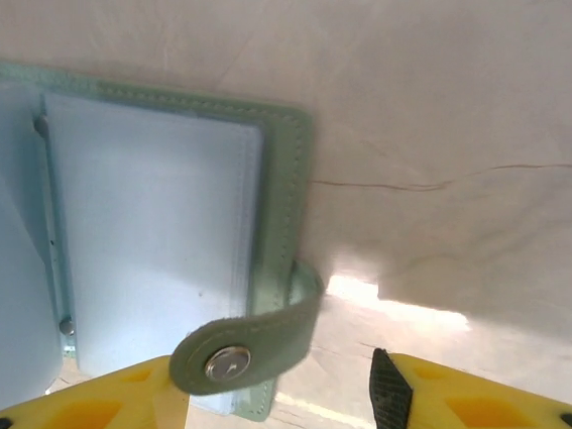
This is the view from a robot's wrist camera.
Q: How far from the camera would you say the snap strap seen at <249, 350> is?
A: 8.6 cm
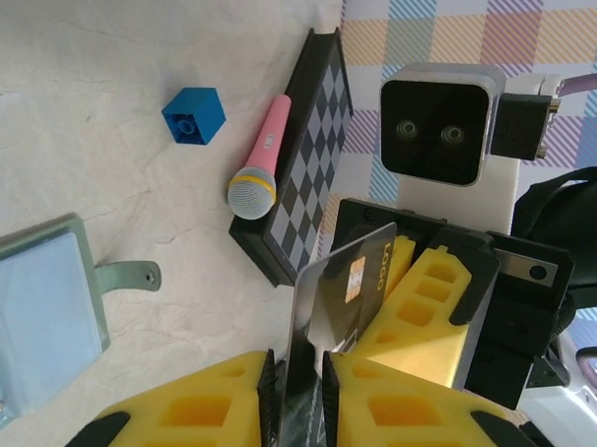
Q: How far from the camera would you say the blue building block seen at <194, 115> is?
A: 30.1 cm
